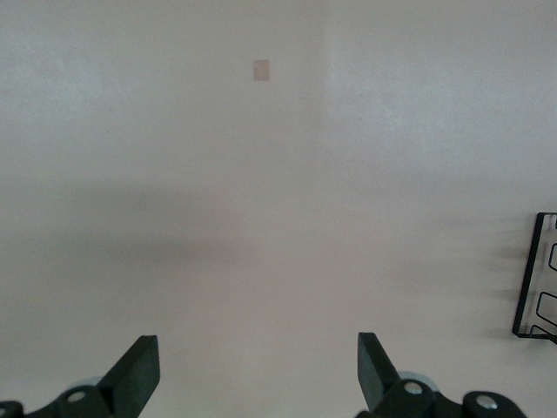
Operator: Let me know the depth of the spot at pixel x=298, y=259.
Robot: 22.3 inches.
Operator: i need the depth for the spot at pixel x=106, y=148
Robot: 20.6 inches.
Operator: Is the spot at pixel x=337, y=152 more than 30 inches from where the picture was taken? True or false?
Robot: False.
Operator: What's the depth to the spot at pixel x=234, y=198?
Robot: 21.4 inches.
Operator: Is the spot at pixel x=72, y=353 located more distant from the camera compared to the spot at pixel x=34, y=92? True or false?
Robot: True.
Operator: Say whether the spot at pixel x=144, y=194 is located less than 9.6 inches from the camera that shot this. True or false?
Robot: False.
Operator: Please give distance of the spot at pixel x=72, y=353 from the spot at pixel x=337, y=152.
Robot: 22.6 inches.
